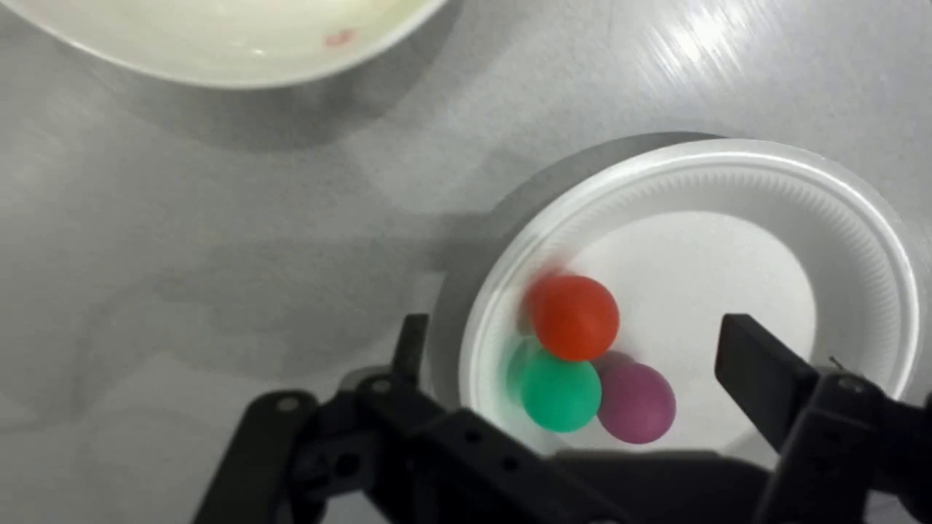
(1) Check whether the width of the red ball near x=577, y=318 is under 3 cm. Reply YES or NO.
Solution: NO
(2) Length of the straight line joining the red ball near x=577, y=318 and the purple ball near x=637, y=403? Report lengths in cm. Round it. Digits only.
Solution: 6
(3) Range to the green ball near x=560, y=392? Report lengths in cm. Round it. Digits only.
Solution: 25
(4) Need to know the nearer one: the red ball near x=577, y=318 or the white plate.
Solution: red ball
